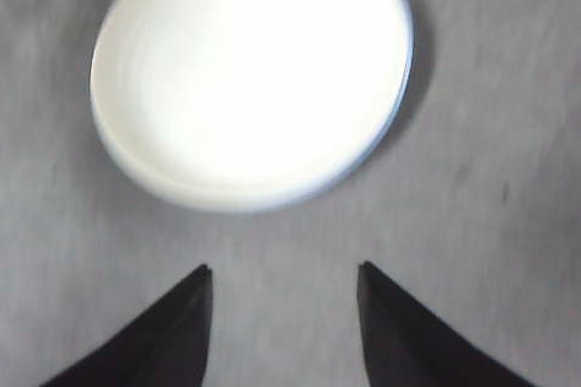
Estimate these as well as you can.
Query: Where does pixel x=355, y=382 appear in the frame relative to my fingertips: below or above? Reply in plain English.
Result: In the frame, pixel x=355, y=382 is below the fingertips.
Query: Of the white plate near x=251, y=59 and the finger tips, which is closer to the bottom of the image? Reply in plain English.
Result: The finger tips are closer to the bottom edge than the white plate near x=251, y=59.
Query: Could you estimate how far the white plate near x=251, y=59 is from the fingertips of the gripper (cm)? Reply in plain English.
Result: The gap is 27.2 centimetres.
